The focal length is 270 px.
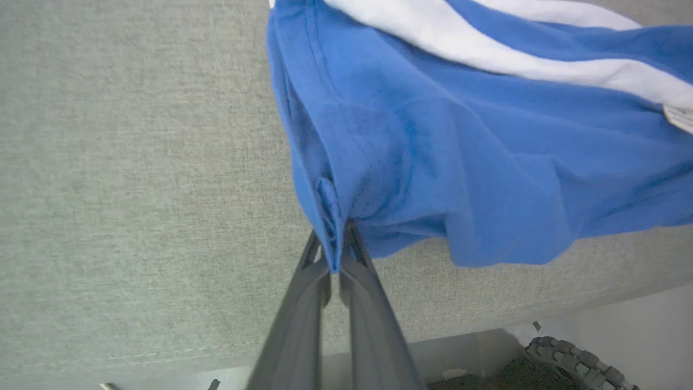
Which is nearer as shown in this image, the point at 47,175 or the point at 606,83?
the point at 47,175

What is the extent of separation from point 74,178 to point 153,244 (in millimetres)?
46

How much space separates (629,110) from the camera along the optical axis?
14.5 cm

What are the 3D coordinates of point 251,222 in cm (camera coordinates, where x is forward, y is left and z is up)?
(12.7, 4.4, -1.6)

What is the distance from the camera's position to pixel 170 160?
0.12 metres

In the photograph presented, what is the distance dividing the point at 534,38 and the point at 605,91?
5.0cm

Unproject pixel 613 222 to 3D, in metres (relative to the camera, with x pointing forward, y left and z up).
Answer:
(0.159, -0.170, -0.021)

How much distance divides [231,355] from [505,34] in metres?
0.21

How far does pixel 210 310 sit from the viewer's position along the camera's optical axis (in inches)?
5.01

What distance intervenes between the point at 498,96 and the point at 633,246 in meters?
0.14

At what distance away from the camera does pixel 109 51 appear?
118 mm

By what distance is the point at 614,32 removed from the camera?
0.14 meters

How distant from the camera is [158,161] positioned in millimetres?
120

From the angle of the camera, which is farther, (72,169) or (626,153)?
(626,153)

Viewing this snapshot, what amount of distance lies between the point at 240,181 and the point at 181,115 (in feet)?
0.13

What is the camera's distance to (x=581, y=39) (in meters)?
0.14

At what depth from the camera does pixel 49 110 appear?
0.11 m

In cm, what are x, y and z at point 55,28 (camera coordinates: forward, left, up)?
(11.6, 13.6, 7.7)

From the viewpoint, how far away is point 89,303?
0.12 m

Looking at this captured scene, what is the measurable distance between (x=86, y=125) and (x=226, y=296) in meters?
0.10
